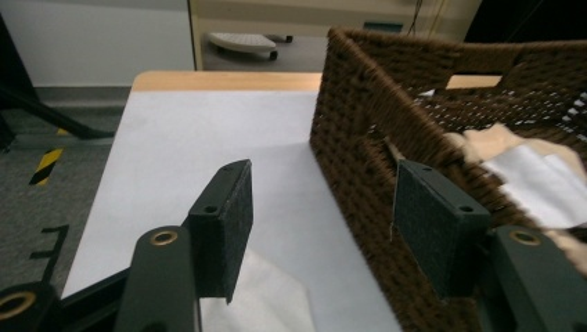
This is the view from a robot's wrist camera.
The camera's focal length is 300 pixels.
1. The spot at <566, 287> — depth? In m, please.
Maybe 0.051 metres.
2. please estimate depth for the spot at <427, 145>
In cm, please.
Roughly 15.6 centimetres.
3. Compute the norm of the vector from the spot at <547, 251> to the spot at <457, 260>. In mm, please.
Roughly 17 millimetres.
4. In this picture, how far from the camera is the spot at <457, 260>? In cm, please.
It's 7.1 centimetres away.
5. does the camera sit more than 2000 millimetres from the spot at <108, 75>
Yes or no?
no
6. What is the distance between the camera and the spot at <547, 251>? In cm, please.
Looks like 6.0 centimetres.
